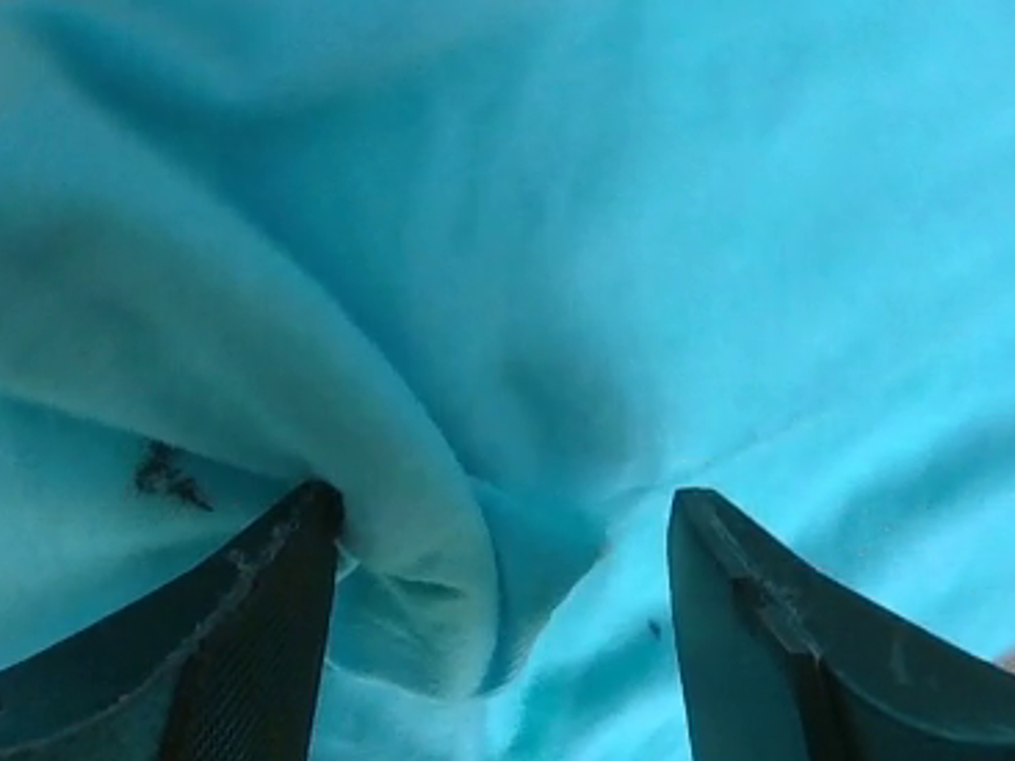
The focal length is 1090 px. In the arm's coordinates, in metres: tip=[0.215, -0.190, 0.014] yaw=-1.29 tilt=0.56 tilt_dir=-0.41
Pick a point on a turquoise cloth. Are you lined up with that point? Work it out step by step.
Turquoise cloth: pixel (748, 125)
Spot straight below the gripper: (502, 506)
Offset right in the image ~ 0.038 m
Offset up in the image ~ 0.048 m
Image right, in the arm's axes = (cos(yaw), sin(yaw)) = (cos(-1.29), sin(-1.29)) = (0.277, -0.961)
Image up, in the arm's axes = (-sin(yaw), cos(yaw)) = (0.961, 0.277)
Move = offset right * image right + offset up * image up = 0.038 * (0.277, -0.961) + 0.048 * (0.961, 0.277) = (0.057, -0.023) m
New position = tip + move = (0.215, -0.190) + (0.057, -0.023) = (0.272, -0.213) m
Length of the move = sqrt(0.057**2 + (-0.023)**2) = 0.061 m
Lined up (within 0.02 m)? 0.061 >= 0.02, so no
